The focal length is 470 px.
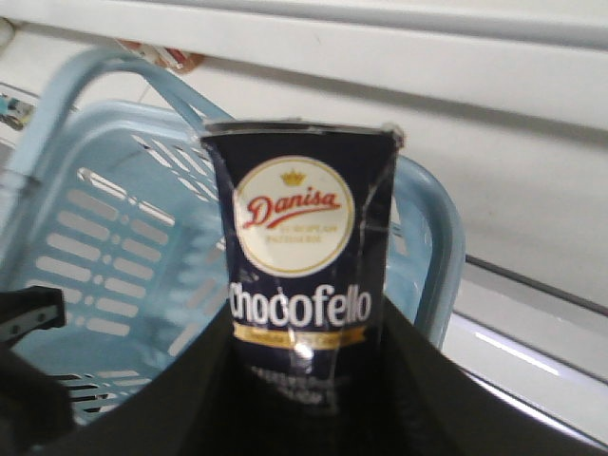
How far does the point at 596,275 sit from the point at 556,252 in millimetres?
33

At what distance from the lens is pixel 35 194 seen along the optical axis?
18.7 cm

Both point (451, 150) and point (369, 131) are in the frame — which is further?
point (451, 150)

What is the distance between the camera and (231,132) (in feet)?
0.285

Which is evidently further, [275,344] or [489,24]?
[489,24]

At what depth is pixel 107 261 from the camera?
0.383 metres

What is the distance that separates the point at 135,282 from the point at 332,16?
31.0 centimetres

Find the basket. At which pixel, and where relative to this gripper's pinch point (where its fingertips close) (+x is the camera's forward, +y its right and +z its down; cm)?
(105, 238), offset (25.5, -15.8, -1.0)

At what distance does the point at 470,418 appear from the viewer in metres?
0.066

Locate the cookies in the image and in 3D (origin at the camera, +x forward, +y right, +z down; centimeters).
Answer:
[304,267], at (8.5, 0.0, 1.0)

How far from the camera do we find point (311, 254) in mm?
85

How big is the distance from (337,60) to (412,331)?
0.507ft

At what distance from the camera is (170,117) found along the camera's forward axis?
0.829ft

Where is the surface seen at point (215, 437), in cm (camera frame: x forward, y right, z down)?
(7.1, -1.3, 3.4)

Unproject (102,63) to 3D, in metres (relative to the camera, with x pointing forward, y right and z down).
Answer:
(0.193, -0.083, -0.062)

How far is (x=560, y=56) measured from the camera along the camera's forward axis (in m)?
0.152

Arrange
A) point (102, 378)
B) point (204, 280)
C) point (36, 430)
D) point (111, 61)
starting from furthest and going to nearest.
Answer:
point (204, 280)
point (102, 378)
point (111, 61)
point (36, 430)

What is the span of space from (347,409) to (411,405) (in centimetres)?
2.2

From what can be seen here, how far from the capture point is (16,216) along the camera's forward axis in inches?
7.11
